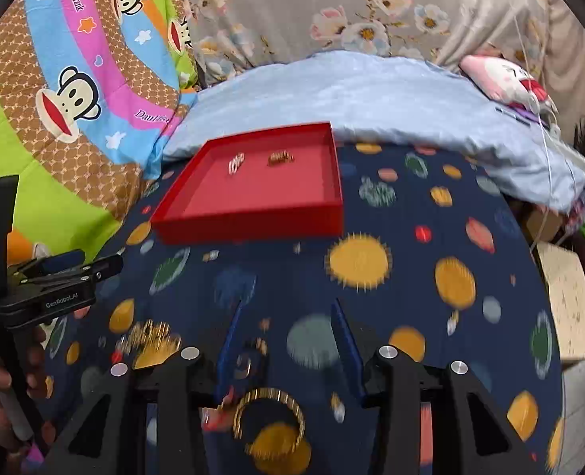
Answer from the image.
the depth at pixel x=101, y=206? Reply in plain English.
Pixel x=101, y=206 has a depth from the camera of 368 mm.

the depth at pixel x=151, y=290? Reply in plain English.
Pixel x=151, y=290 has a depth from the camera of 264 mm.

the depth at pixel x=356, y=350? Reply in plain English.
Pixel x=356, y=350 has a depth from the camera of 80 mm.

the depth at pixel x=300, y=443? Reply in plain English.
Pixel x=300, y=443 has a depth from the camera of 138 mm.

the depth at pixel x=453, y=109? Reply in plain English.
Pixel x=453, y=109 has a depth from the camera of 476 mm.

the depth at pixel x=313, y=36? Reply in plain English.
Pixel x=313, y=36 has a depth from the camera of 843 mm.

